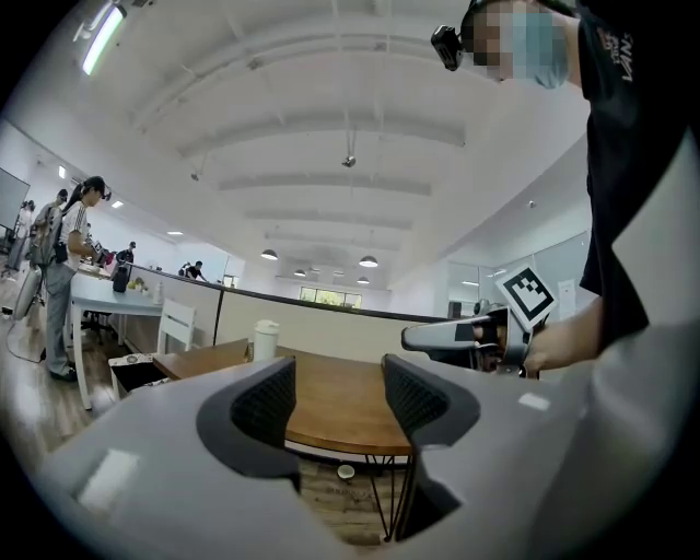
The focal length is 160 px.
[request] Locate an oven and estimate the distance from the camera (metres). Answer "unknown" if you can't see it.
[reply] unknown
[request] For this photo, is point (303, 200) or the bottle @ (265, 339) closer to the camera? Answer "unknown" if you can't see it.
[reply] I'd say the bottle @ (265, 339).
